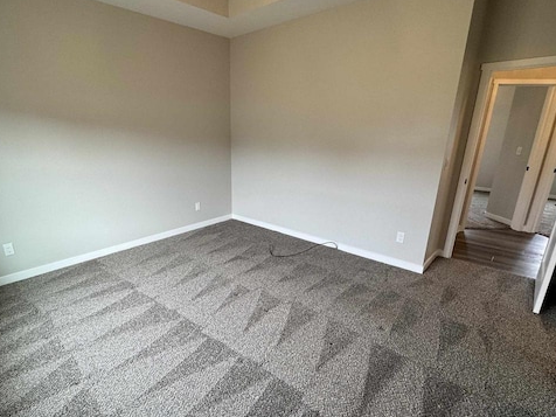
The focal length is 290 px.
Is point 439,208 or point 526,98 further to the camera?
point 526,98

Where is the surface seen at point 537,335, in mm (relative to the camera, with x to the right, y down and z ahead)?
(1812, 914, 2256)

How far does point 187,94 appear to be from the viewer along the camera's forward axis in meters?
3.64

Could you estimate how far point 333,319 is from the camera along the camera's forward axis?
226 centimetres

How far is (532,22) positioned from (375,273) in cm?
254

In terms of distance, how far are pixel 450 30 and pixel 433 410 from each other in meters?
2.79

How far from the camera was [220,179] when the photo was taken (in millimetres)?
4341

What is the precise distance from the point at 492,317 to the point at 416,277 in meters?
0.68

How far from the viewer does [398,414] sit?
1524 mm

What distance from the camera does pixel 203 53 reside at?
3.75 metres

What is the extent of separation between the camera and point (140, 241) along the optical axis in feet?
11.2

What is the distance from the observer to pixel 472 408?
1607 mm

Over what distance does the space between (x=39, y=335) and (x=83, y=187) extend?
155 cm

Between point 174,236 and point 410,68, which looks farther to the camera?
point 174,236

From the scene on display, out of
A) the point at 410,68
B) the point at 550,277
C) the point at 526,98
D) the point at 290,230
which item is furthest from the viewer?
the point at 526,98

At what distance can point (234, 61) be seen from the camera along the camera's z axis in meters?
4.09

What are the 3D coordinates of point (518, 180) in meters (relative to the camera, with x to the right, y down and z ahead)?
(3.57, -0.40, 4.89)

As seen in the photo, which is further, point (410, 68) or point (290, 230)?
point (290, 230)

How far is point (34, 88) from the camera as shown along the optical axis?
7.77 ft

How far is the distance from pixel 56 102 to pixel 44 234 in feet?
4.20

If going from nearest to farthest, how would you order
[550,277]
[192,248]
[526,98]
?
1. [550,277]
2. [192,248]
3. [526,98]

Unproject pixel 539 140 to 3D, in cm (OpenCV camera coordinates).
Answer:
(352, -91, 450)

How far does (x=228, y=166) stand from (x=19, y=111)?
102 inches
